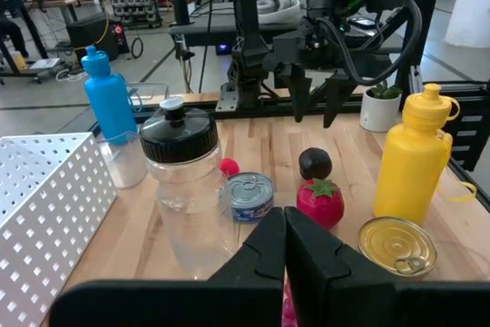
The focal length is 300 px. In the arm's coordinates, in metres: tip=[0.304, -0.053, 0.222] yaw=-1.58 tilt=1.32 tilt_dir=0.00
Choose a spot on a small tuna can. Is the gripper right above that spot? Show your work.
Small tuna can: pixel (249, 184)
Where the gripper would land: below the image
Error right in the image ≈ -0.034 m
Error up in the image ≈ 0.282 m
Image right, in the arm's axes = (cos(yaw), sin(yaw)) = (cos(-1.58), sin(-1.58)) = (-0.009, -1.000)
Image up, in the arm's axes = (-sin(yaw), cos(yaw)) = (1.000, -0.009)
Move = error right × image right + error up × image up = -0.034 × (-0.009, -1.000) + 0.282 × (1.000, -0.009) = (0.282, 0.031) m
Goal = tip + move = (0.304, -0.053) + (0.282, 0.031) = (0.586, -0.022) m
Distance to move = √(0.282² + 0.031²) = 0.284 m
Lined up (within 0.02 m)? 0.284 ≥ 0.02, so no
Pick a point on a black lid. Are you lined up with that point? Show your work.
Black lid: pixel (179, 137)
Where the gripper would land: below the image
Error right in the image ≈ -0.074 m
Error up in the image ≈ 0.127 m
Image right, in the arm's axes = (cos(yaw), sin(yaw)) = (cos(-1.58), sin(-1.58)) = (-0.009, -1.000)
Image up, in the arm's axes = (-sin(yaw), cos(yaw)) = (1.000, -0.009)
Move = error right × image right + error up × image up = -0.074 × (-0.009, -1.000) + 0.127 × (1.000, -0.009) = (0.128, 0.073) m
Goal = tip + move = (0.304, -0.053) + (0.128, 0.073) = (0.432, 0.020) m
Distance to move = √(0.128² + 0.073²) = 0.147 m
Lined up (within 0.02 m)? 0.147 ≥ 0.02, so no
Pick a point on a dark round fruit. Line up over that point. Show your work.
Dark round fruit: pixel (314, 159)
Where the gripper would land: below the image
Error right in the image ≈ 0.071 m
Error up in the image ≈ 0.319 m
Image right, in the arm's axes = (cos(yaw), sin(yaw)) = (cos(-1.58), sin(-1.58)) = (-0.009, -1.000)
Image up, in the arm's axes = (-sin(yaw), cos(yaw)) = (1.000, -0.009)
Move = error right × image right + error up × image up = 0.071 × (-0.009, -1.000) + 0.319 × (1.000, -0.009) = (0.318, -0.074) m
Goal = tip + move = (0.304, -0.053) + (0.318, -0.074) = (0.622, -0.127) m
Distance to move = √(0.318² + (-0.074)²) = 0.326 m
Lined up before moving (within 0.02 m)? 0.326 ≥ 0.02, so no
